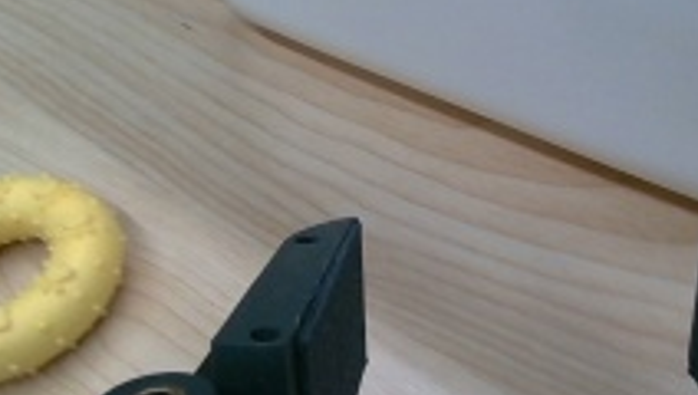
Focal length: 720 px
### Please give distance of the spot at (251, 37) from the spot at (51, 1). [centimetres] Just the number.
9.9

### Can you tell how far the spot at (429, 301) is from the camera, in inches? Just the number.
7.8

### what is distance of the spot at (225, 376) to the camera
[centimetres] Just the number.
7.4

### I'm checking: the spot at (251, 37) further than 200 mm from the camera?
yes

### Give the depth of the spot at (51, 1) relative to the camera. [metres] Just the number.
0.334

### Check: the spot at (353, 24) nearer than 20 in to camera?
yes

